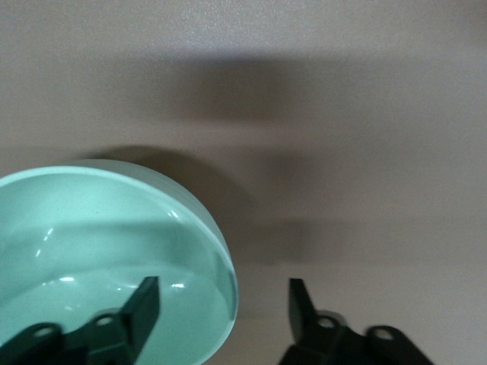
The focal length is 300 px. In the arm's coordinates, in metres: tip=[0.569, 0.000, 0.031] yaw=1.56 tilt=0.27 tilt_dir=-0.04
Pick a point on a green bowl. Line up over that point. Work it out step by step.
Green bowl: pixel (90, 227)
Going straight down, the gripper lands at: (226, 290)
Gap right in the picture ≈ -0.078 m
Gap up in the picture ≈ 0.030 m
Picture right, in the arm's axes = (cos(yaw), sin(yaw)) = (cos(1.56), sin(1.56)) = (0.011, 1.000)
Picture up, in the arm's axes = (-sin(yaw), cos(yaw)) = (-1.000, 0.011)
Move = gap right × picture right + gap up × picture up = -0.078 × (0.011, 1.000) + 0.030 × (-1.000, 0.011) = (-0.031, -0.078) m
Target = tip + move = (0.569, 0.000) + (-0.031, -0.078) = (0.538, -0.078) m
Distance to move = √((-0.031)² + (-0.078)²) = 0.084 m
Lined up to begin with (within 0.02 m)? 0.084 ≥ 0.02, so no
